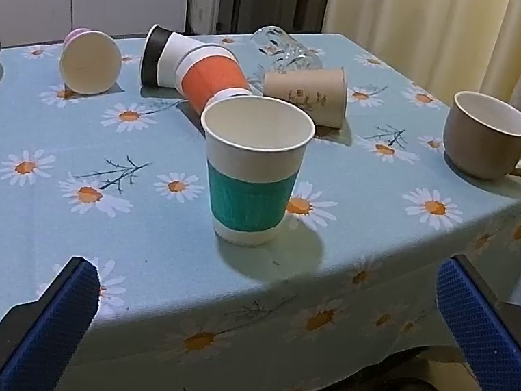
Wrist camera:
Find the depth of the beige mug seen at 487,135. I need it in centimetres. Approx. 39.0 centimetres.
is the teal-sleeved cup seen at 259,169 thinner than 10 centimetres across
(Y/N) Y.
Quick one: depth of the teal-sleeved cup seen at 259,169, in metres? Approx. 0.261 metres.
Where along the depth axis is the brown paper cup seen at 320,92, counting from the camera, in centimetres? Approx. 43.7 centimetres.
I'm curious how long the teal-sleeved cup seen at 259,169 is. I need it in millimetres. Approx. 106 millimetres.
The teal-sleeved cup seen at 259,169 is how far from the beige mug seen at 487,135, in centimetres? Approx. 26.2 centimetres.
